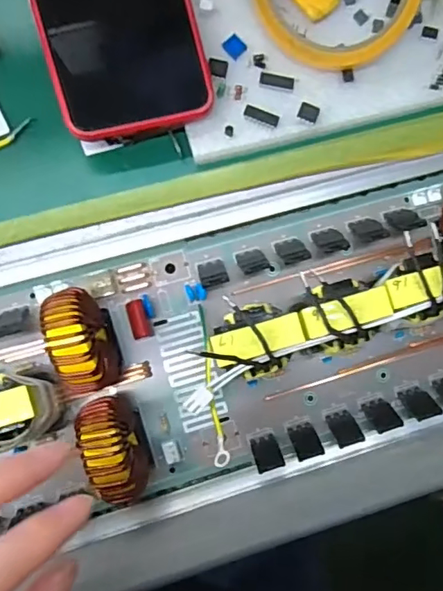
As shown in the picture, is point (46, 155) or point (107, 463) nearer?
point (107, 463)

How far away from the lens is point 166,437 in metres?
0.303

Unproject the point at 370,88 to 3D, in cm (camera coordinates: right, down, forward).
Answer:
(8.5, -11.6, 30.4)

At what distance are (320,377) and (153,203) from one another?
0.137m

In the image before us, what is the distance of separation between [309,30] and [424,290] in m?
0.163

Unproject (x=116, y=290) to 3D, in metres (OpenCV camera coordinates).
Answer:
(-0.058, -0.001, 0.314)

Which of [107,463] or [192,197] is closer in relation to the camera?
[107,463]

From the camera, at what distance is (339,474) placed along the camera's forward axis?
0.296 meters

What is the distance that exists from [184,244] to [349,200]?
0.337 ft

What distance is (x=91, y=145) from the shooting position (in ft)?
1.021

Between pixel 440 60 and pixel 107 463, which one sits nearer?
pixel 107 463

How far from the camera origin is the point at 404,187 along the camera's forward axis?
320 millimetres

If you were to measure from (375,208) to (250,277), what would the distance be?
0.087m

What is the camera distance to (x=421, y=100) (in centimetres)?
30.3

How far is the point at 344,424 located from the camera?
0.289m

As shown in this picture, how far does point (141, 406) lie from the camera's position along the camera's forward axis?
0.306 metres

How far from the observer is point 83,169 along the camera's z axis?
312 mm

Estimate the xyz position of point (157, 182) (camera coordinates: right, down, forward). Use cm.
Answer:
(-3.4, -6.1, 30.8)

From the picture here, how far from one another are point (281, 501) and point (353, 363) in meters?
0.091

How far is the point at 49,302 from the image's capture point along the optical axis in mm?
274
